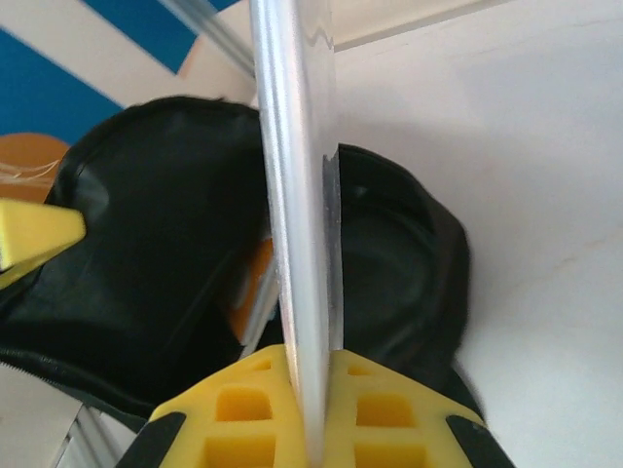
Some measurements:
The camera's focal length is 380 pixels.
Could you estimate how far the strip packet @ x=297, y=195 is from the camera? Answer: 5.9 cm
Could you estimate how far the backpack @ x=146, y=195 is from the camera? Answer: 23.9 cm
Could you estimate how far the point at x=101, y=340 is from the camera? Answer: 23.1 cm
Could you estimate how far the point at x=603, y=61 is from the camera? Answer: 34.2 cm
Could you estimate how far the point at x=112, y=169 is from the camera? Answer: 23.2 cm
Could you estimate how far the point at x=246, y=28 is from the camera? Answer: 73.8 cm
